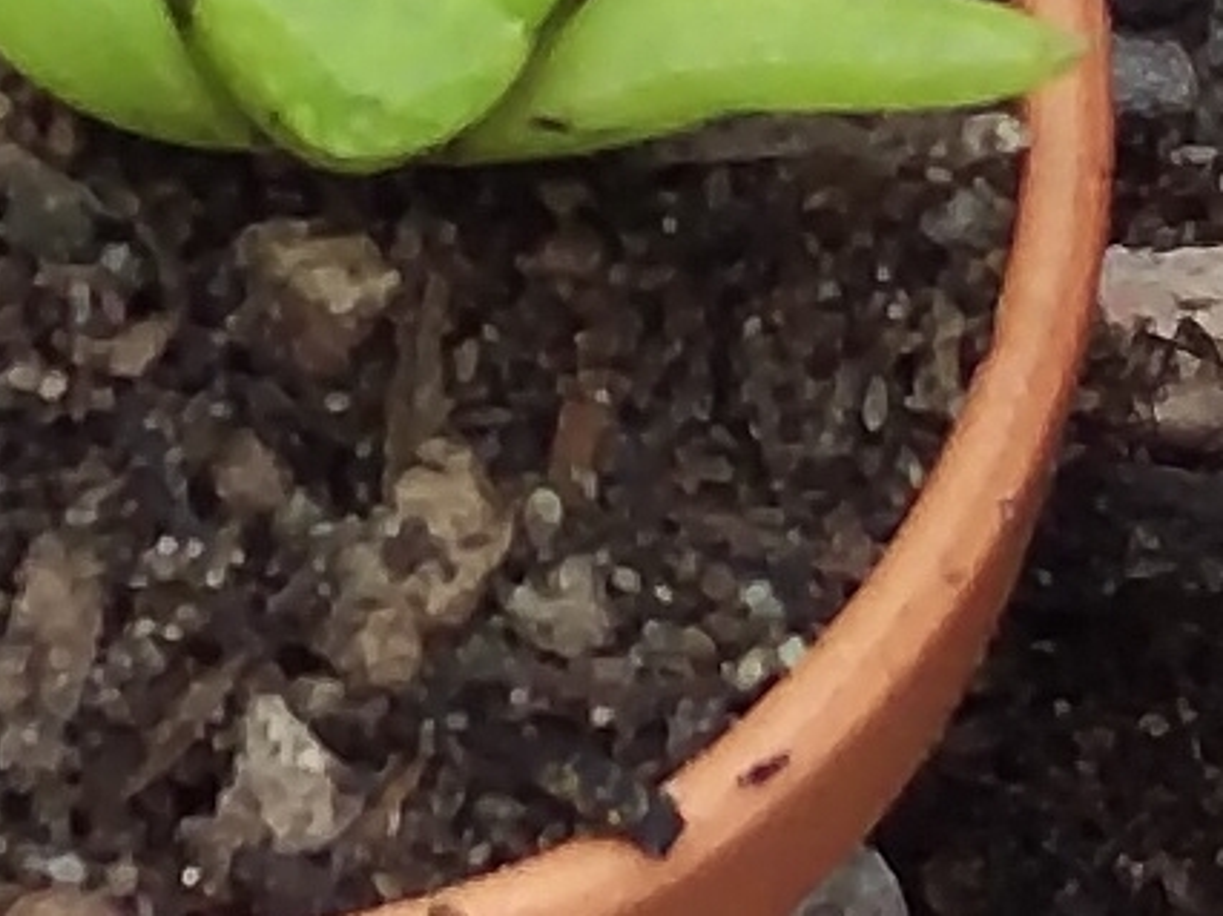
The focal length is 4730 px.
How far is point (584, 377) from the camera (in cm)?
19.0
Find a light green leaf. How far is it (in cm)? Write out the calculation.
Position in the image: (765, 50)
Edges: (460, 147), (1075, 38)
Apparent size = sqrt((1075 - 460)**2 + (147 - 38)**2) = 625 px
True size ~ 2.4 cm
Distance = focal length * true size / apparent size = 4730 * 2.4 / 625 = 18.2 cm
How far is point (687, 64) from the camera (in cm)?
17.9
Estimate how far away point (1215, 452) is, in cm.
22.5
